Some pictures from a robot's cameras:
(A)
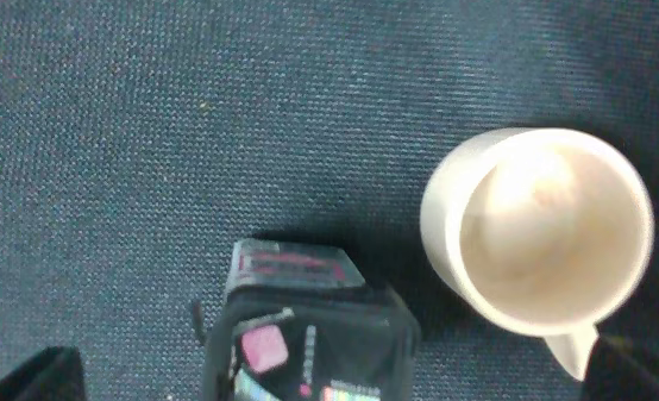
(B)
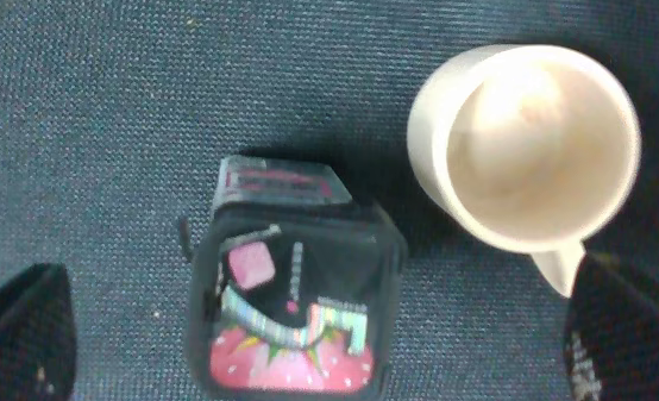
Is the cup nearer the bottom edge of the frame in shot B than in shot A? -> No.
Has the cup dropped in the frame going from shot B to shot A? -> Yes.
